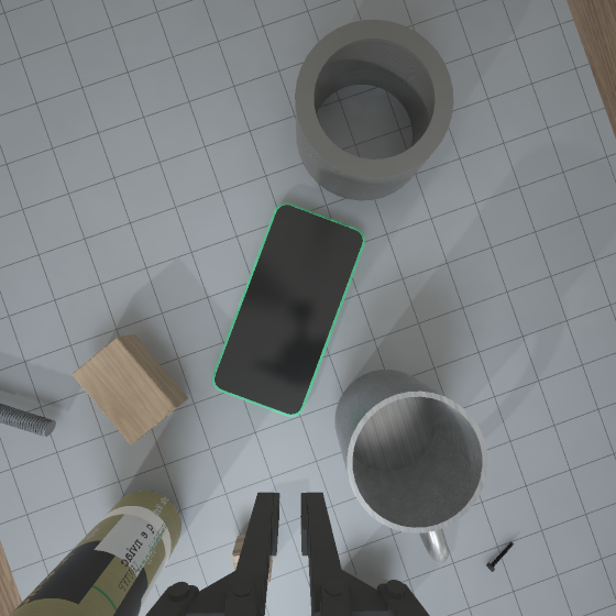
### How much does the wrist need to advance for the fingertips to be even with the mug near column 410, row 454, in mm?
132 mm

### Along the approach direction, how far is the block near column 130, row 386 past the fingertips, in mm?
113 mm

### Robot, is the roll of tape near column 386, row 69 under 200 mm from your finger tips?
no

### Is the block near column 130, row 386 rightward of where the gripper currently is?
no

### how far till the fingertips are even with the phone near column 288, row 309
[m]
0.132 m

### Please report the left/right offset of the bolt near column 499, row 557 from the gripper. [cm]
right: 15.4 cm

